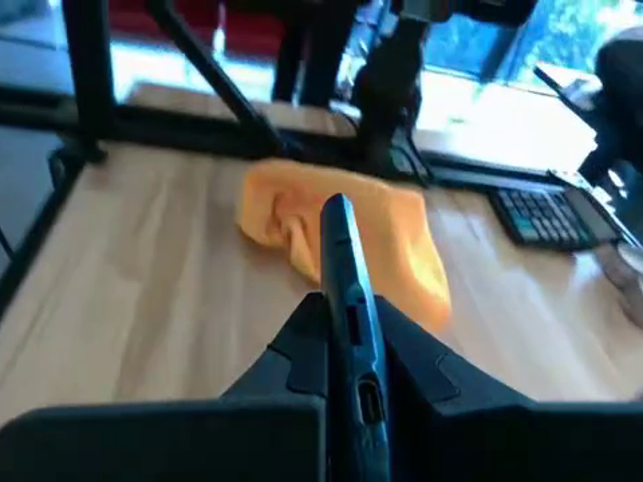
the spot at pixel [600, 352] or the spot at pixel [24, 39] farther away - The spot at pixel [24, 39]
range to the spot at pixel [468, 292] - 49.4 cm
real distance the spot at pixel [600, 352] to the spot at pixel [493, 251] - 16.3 cm
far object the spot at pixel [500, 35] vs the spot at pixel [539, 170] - The spot at pixel [500, 35]
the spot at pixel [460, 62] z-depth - 360.6 cm
